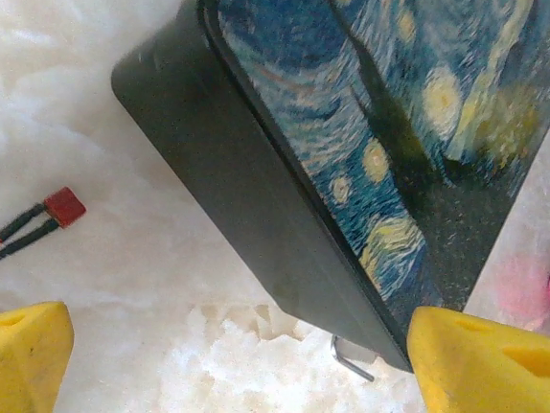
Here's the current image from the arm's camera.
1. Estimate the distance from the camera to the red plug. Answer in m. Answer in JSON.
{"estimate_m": 0.147}
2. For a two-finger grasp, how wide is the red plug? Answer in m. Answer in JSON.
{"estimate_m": 0.011}
